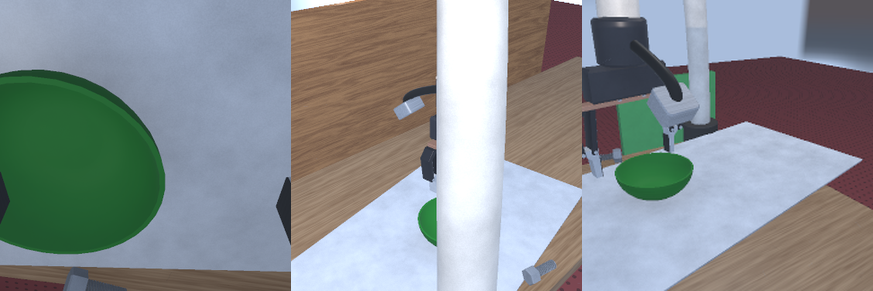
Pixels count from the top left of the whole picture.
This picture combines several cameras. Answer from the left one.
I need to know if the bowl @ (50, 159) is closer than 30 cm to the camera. yes
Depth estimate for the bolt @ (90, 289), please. 30.4 cm
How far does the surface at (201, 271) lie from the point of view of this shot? 31.6 cm
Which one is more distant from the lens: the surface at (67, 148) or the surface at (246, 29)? the surface at (67, 148)
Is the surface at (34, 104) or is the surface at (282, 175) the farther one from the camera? the surface at (282, 175)
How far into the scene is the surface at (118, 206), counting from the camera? 23.0 cm
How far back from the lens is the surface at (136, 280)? 32.7 cm
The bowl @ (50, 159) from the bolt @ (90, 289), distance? 13.8 cm
